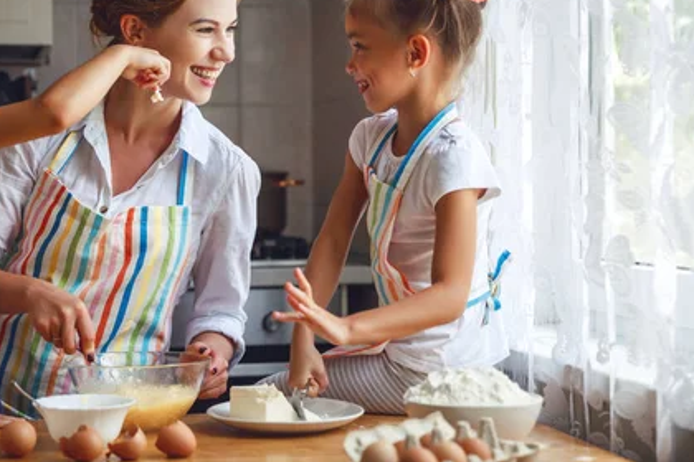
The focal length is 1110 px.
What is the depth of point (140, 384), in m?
1.438
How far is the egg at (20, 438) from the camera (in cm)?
130.7
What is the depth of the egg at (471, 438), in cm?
112.4
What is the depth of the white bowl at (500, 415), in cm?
126.5
